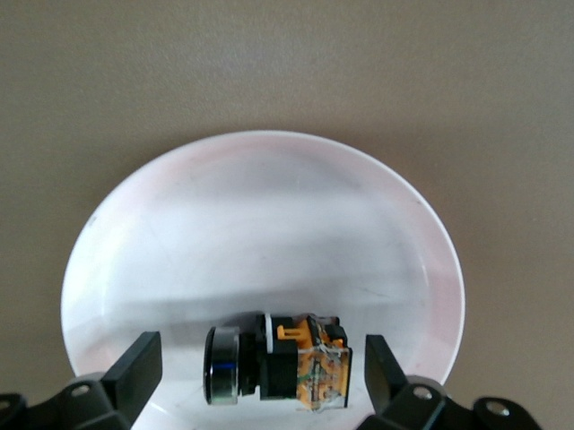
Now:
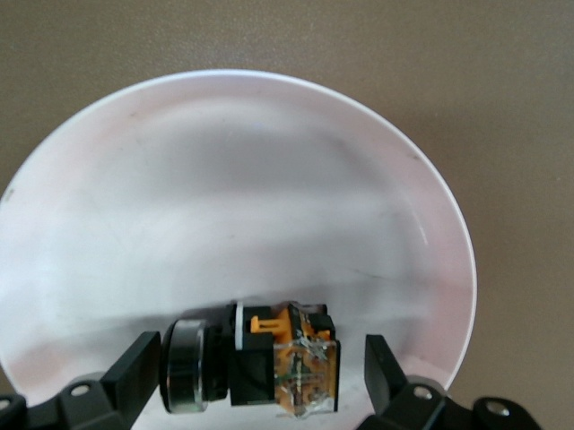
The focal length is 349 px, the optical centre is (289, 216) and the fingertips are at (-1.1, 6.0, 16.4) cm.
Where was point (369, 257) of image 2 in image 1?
[376, 279]
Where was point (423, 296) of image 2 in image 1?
[420, 312]
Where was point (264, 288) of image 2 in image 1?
[287, 301]
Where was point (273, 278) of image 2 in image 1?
[295, 293]
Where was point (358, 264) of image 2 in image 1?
[366, 284]
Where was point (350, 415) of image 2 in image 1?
[353, 413]
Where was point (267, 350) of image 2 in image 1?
[292, 354]
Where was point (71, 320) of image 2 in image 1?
[122, 323]
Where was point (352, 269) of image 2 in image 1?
[361, 288]
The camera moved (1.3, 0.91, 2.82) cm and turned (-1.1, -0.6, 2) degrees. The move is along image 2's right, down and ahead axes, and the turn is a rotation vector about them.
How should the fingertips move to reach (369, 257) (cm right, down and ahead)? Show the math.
Same point in image 1: (376, 279)
Lens distortion: small
Corrected for the turn = (376, 279) rotated by (1.1, 0.6, -2) degrees = (382, 269)
Parallax in x = 382 - 369 = 13 px
Pixels from centre = 382 - 289 = 93 px
Depth = (focal length * move right - pixels from centre * move ahead) / parallax = (349 * 1.3 - 93 * 2.82) / 13 = (453.7 - 262.26) / 13 = 191.44 / 13 = 14.7 cm
Right of the camera = (x - centre x) * depth / focal length = (369 - 289) * 14.7 / 349 = 3.4 cm
Down from the camera = (y - centre y) * depth / focal length = (257 - 216) * 14.7 / 349 = 1.7 cm
Offset = (right, down, depth) - fingertips = (3.4, 1.7, 14.7) - (-1.1, 6.0, 16.4) = (4.5, -4.3, -1.7) cm
Is that point where the fingertips would close? no
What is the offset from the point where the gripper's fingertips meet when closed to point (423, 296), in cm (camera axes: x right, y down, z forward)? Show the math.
Same point in image 1: (420, 312)
Lens distortion: small
Corrected for the turn = (420, 312) rotated by (1.1, 0.6, -2) degrees = (427, 301)
Parallax in y = 301 - 296 = 5 px, too small to triangulate
Estimated depth ≈ 14.6 cm
Right of the camera = (x - centre x) * depth / focal length = (423 - 289) * 14.6 / 349 = 5.6 cm
Down from the camera = (y - centre y) * depth / focal length = (296 - 216) * 14.6 / 349 = 3.3 cm
Offset = (right, down, depth) - fingertips = (5.6, 3.3, 14.6) - (-1.1, 6.0, 16.4) = (6.7, -2.7, -1.8) cm
Is that point where the fingertips would close? no
